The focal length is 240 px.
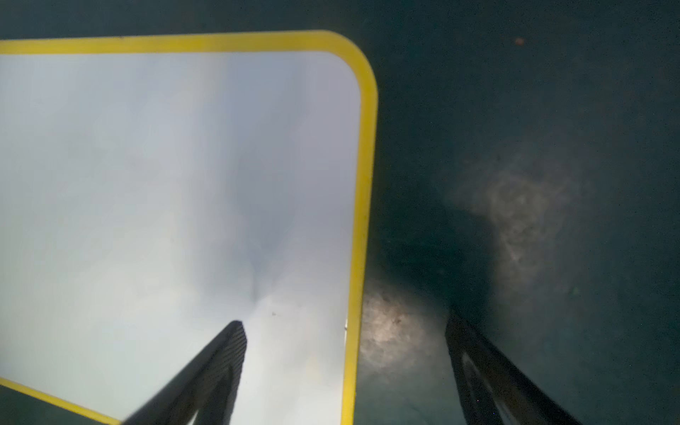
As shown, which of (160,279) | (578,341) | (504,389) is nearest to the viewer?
(504,389)

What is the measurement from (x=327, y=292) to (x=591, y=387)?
11.0 centimetres

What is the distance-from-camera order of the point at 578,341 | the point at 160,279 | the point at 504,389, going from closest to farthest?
the point at 504,389, the point at 578,341, the point at 160,279

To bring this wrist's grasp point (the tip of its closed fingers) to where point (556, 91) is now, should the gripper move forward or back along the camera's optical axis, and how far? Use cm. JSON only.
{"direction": "back", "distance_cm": 1.8}

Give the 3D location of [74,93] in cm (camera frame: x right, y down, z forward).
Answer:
(-13.0, -4.9, 11.6)

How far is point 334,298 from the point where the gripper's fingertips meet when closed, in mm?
18

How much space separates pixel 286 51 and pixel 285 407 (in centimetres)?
16.4

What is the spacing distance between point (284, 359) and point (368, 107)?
12.1 centimetres

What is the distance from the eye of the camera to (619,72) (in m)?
0.07

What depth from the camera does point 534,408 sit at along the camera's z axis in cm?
5.7

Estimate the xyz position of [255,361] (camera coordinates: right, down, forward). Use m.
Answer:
(-0.045, 0.080, 0.128)

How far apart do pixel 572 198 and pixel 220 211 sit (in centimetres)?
14.1

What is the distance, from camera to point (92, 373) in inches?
6.35

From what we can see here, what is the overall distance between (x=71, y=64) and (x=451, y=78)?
17.2 cm

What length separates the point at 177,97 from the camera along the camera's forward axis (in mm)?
105

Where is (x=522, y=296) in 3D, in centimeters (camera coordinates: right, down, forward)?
(7.1, 3.4, 9.2)

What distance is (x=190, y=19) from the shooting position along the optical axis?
9.8 centimetres

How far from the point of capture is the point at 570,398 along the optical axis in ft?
0.32

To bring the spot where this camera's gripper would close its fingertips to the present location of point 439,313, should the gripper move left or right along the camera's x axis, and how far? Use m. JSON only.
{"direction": "right", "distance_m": 0.042}

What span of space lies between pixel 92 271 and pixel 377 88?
0.600 ft

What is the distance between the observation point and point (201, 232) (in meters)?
0.12

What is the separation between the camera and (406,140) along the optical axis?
91 millimetres

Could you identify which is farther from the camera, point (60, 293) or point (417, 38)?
point (60, 293)

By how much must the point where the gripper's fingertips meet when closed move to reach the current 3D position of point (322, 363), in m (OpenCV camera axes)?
(-0.009, 0.025, 0.024)

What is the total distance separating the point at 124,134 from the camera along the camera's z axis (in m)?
0.12

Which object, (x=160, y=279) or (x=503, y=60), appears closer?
(x=503, y=60)

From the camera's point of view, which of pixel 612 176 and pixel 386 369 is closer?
pixel 612 176
